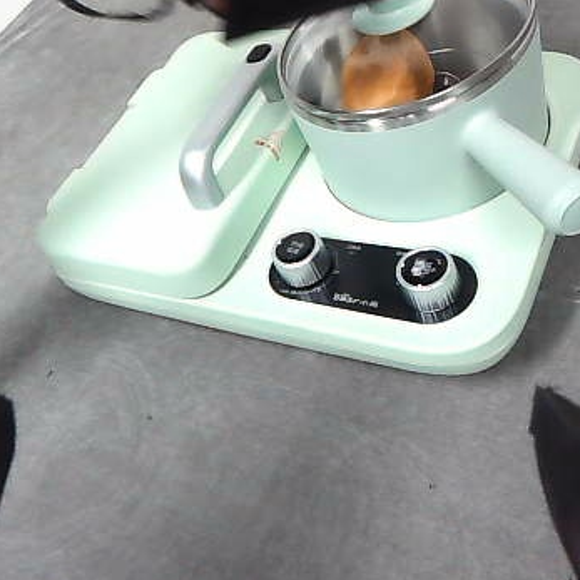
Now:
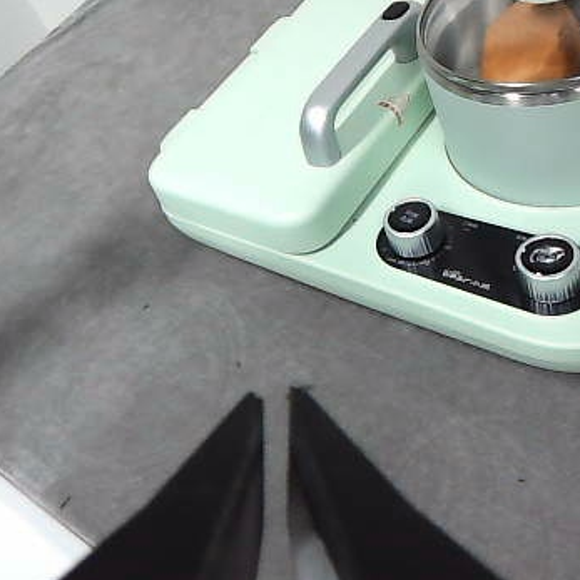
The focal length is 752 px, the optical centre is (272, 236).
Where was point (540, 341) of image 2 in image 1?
[431, 350]
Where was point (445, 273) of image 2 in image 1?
[336, 297]
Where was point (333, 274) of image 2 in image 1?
[231, 314]
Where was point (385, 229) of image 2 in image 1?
[274, 263]
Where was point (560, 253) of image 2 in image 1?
[436, 263]
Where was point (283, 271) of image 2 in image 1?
[184, 317]
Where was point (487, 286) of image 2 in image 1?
[375, 304]
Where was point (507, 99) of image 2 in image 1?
[368, 125]
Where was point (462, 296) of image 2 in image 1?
[354, 317]
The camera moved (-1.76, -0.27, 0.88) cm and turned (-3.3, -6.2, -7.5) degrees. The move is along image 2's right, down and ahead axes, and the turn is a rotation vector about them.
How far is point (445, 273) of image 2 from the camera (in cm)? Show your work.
Match in image 1: (336, 297)
Lens distortion: small
With the camera's turn undone = (336, 297) rotated by (3.3, 6.2, 7.5) degrees = (413, 267)
Parallax in x = 413 - 445 = -32 px
Pixels from centre = 413 - 272 = 141 px
Depth = (focal length * move right - pixels from centre * move ahead) / parallax = (752 * (-1.76) - 141 * 0.88) / (-32) = (-1323.52 - 124.08) / (-32) = -1447.6 / (-32) = 45.2 cm
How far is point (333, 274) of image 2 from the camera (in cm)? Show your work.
Match in image 1: (231, 314)
Lens distortion: small
With the camera's turn undone = (231, 314) rotated by (3.3, 6.2, 7.5) degrees = (305, 270)
Parallax in x = 305 - 333 = -28 px
Pixels from centre = 305 - 272 = 33 px
Depth = (focal length * move right - pixels from centre * move ahead) / parallax = (752 * (-1.76) - 33 * 0.88) / (-28) = (-1323.52 - 29.04) / (-28) = -1352.56 / (-28) = 48.3 cm
